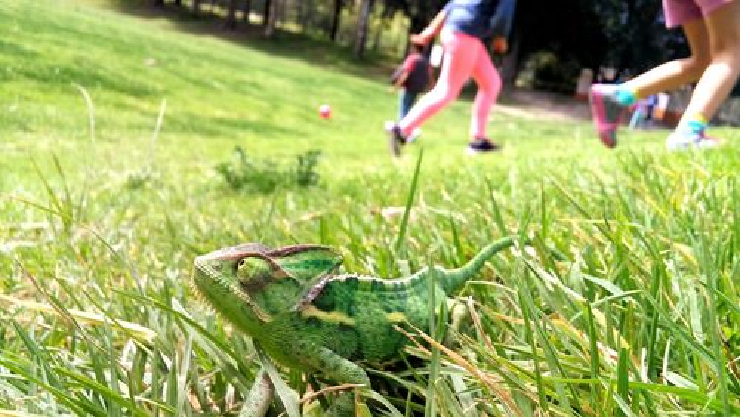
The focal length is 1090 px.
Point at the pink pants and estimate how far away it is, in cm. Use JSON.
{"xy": [453, 82], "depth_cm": 479.6}
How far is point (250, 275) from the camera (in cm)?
143.3
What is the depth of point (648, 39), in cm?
232.8
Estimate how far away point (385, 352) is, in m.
1.50
